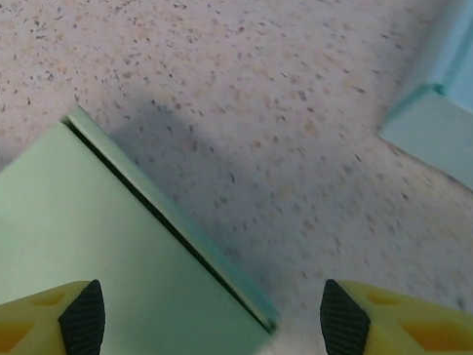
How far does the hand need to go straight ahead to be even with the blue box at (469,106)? 0.06 meters
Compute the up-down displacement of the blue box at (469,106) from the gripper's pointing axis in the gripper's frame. 0.03 meters up
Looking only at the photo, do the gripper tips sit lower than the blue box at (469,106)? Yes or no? yes
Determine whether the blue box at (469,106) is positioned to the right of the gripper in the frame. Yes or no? yes
